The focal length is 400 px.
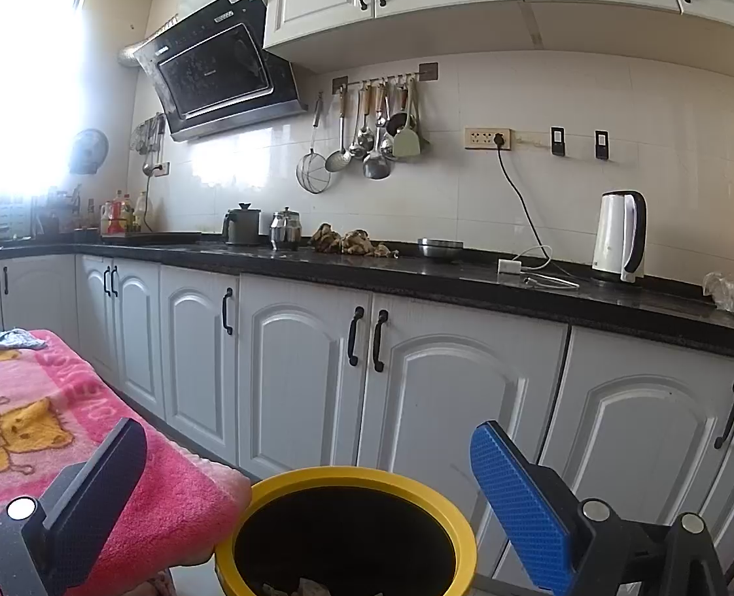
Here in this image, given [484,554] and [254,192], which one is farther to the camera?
[254,192]

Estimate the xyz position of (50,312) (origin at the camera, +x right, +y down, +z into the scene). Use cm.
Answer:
(-150.6, 5.4, 148.9)

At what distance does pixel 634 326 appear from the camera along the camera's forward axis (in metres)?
0.555

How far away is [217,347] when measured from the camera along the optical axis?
1.086 metres

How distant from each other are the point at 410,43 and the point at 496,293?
98.0 cm

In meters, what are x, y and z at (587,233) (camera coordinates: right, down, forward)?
(0.672, -0.196, 1.075)

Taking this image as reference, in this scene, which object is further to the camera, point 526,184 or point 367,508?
point 526,184

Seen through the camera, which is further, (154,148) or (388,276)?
(154,148)

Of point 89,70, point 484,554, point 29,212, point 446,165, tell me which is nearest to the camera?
point 484,554

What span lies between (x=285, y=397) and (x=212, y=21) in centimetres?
150.4

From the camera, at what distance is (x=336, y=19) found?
1.056 meters

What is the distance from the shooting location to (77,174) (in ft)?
6.328

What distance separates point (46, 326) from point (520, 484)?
2090 mm

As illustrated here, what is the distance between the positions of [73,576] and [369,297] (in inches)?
30.53

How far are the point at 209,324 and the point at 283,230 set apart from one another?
41.8 cm

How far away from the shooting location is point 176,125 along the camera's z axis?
1809 millimetres

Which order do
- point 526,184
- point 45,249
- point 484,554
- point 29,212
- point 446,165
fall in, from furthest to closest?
point 29,212 → point 45,249 → point 446,165 → point 526,184 → point 484,554

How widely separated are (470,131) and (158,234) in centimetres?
133.7

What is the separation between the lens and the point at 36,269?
4.621 ft

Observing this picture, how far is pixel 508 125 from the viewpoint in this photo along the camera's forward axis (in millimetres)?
1157

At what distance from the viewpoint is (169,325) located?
1.203m

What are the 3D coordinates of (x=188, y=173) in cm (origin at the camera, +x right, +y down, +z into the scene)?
(-94.4, -68.7, 193.8)

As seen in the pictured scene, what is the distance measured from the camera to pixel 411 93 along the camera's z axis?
1286 mm
